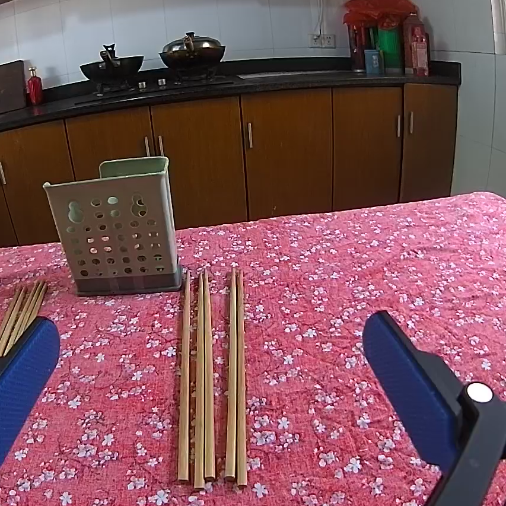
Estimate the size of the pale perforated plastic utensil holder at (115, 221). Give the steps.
True size ≈ 15.8 cm
Opposite edges: (104, 162), (120, 294)
Size in the image = √((120 - 104)² + (294 - 162)²) = 133 px
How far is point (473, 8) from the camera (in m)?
1.246
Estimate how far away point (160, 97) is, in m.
1.480
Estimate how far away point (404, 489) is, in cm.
16.7
